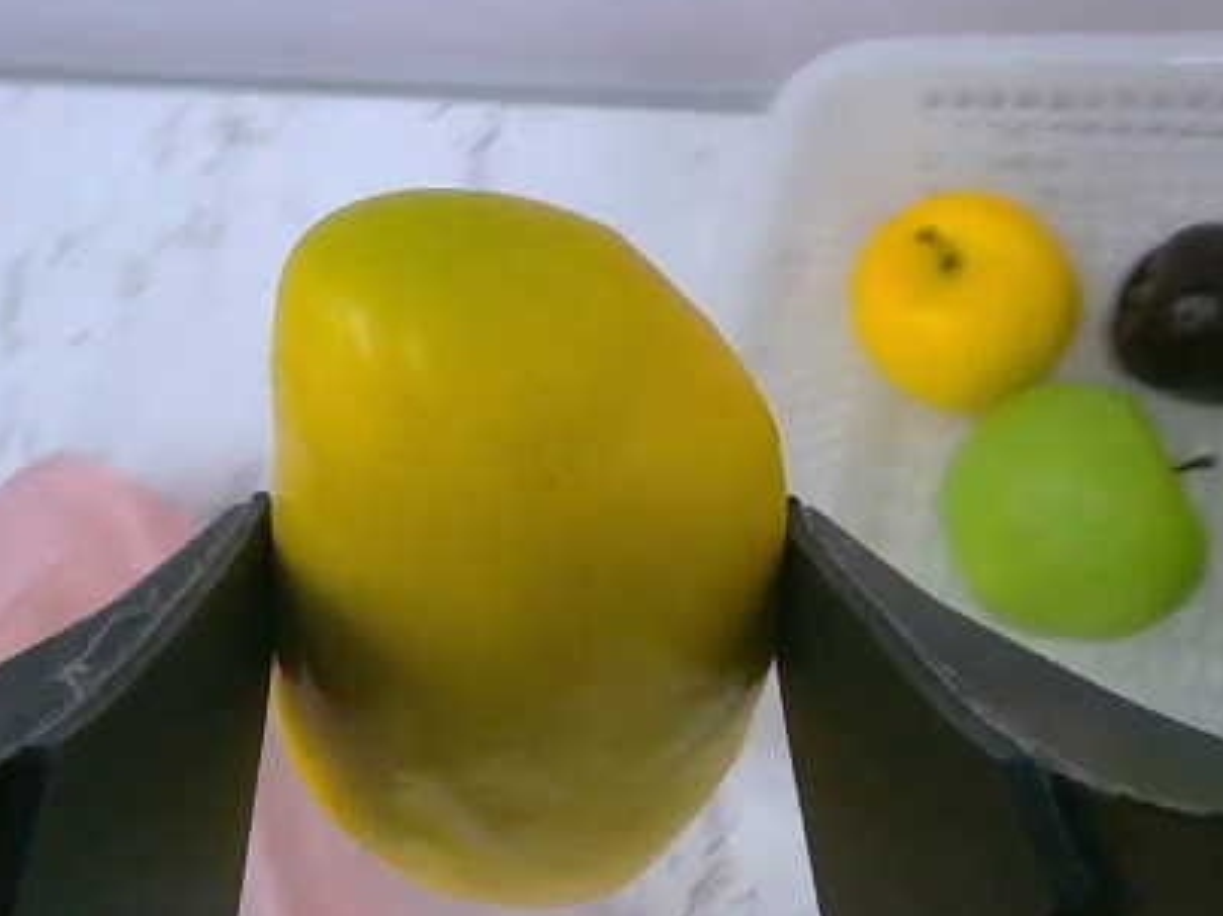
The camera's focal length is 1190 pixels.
If you ran np.fliplr on the photo, which side would the green apple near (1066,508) appear on, right or left?
Answer:
Left
Where, right or left, would the green apple be in a top-bottom flipped copy of the picture?
Answer:
Right
